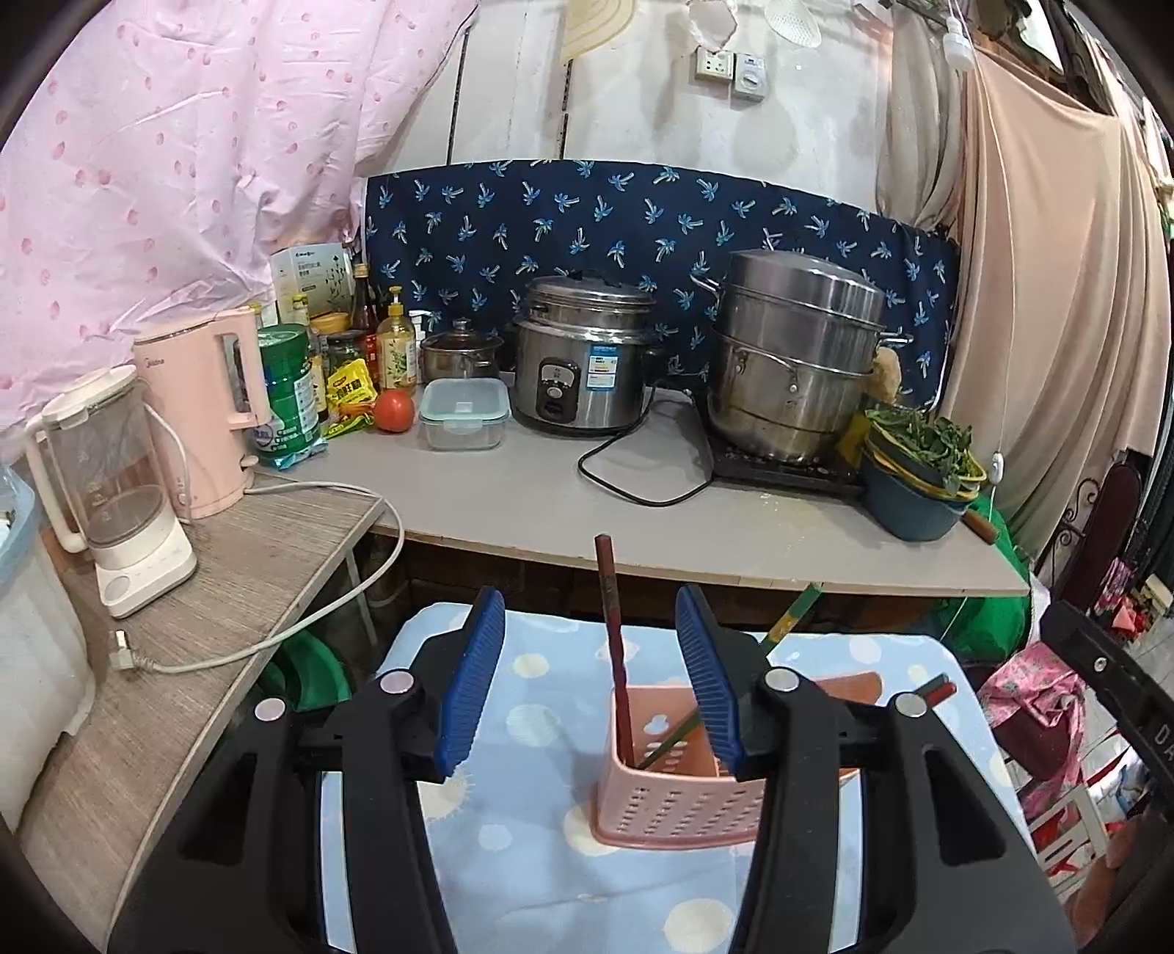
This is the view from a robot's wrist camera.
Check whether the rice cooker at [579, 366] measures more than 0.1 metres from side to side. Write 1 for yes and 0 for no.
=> 1
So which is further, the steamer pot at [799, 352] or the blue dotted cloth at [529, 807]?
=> the steamer pot
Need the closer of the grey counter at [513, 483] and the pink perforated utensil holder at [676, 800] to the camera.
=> the pink perforated utensil holder
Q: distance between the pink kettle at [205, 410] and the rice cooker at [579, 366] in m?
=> 0.560 metres
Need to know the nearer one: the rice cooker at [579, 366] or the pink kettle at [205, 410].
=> the pink kettle
